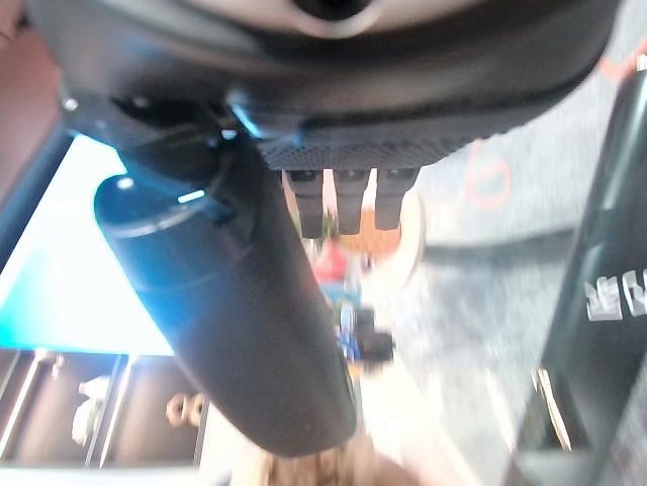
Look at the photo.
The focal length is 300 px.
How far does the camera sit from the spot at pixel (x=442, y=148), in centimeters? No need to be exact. approx. 7 centimeters
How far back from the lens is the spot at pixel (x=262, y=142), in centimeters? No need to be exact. approx. 6 centimeters
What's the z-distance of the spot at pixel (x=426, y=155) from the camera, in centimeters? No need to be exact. approx. 7 centimeters
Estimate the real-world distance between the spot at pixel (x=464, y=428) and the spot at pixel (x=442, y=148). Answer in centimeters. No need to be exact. approx. 48 centimeters
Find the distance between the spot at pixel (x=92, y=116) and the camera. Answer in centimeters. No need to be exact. approx. 5 centimeters
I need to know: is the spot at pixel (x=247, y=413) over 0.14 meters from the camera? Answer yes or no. no
